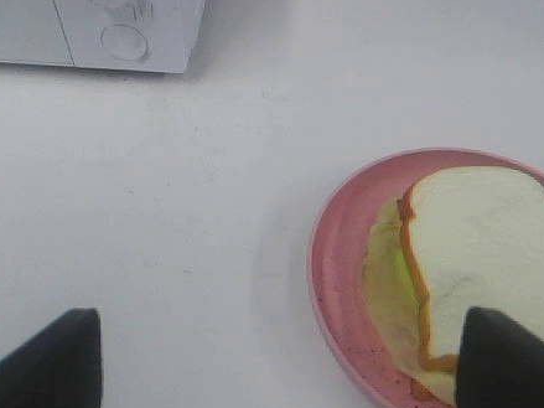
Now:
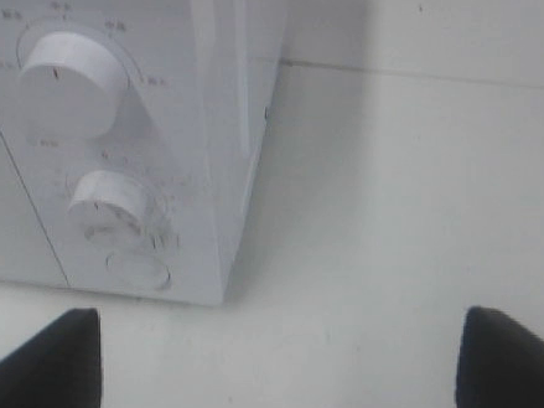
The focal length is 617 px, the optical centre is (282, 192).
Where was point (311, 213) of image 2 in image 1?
[250, 27]
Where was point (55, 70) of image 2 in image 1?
out of view
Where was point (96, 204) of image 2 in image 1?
out of view
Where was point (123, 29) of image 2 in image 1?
out of view
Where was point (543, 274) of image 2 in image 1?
[416, 58]
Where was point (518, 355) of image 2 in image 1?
on the gripper
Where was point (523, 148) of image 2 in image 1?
out of view
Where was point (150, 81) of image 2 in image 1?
out of view
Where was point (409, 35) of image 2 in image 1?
out of view
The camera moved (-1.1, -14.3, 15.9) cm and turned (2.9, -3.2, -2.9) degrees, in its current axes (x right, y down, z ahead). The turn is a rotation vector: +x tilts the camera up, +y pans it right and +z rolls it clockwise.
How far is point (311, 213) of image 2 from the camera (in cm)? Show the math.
Match in image 1: (250, 27)
Lens distortion: small
With the camera's turn undone = (250, 27) rotated by (-2.9, 3.2, 2.9) degrees = (292, 60)
Disparity in y = 60 - 213 = -153 px
Pixels from centre = 60 - 192 = -132 px
Depth = (focal length * move down - pixels from centre * move ahead) / disparity = (617 * (-14.3) - (-132) * 15.9) / (-153) = (-8823.1 - (-2098.8)) / (-153) = -6724.3 / (-153) = 43.9 cm
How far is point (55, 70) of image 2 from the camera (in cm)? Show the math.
Match in image 1: out of view, so can't triangulate
Depth ~ 22.2 cm
